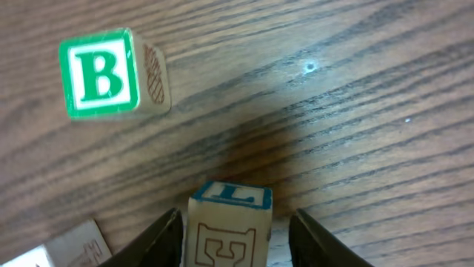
If the white block located at column 229, row 208 and the green-lettered block located at column 112, row 63 traded places, would the green-lettered block located at column 112, row 63 end up to the right or left of the white block located at column 229, row 208?
=> right
Measuring distance in pixels from the image's bottom edge, which of the white block located at column 229, row 208 or the green-lettered block located at column 112, row 63 is farther?
=> the green-lettered block
If the wrist rolled 180 degrees so the camera is upside down, would the green-lettered block located at column 112, row 63 show up to the left or right of the white block located at column 229, row 208?
=> right
Suppose a haze effect is added that grows stronger toward the top of the picture; which of the white block located at column 229, row 208 or the green-lettered block located at column 112, row 63 looks hazier?
=> the green-lettered block
